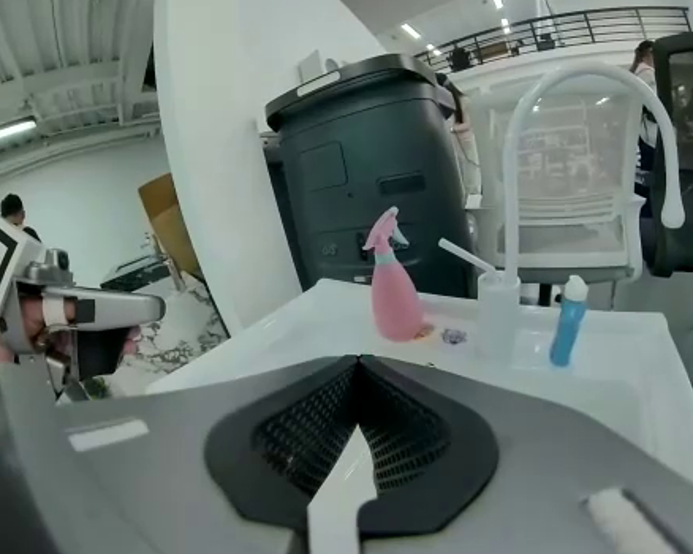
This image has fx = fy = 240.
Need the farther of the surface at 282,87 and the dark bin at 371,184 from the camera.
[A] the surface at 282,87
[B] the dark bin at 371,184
A
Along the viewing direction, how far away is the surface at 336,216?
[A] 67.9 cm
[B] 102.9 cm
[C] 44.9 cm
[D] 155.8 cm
A
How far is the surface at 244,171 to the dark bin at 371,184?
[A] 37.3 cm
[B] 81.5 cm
A
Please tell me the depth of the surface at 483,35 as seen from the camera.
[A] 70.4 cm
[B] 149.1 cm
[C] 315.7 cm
C
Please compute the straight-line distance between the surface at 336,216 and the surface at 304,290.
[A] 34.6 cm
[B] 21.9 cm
A
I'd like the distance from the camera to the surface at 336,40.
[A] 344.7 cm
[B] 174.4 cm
B
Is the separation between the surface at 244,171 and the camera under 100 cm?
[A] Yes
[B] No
A
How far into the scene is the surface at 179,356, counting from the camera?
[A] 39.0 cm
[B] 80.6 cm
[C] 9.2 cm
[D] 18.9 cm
B
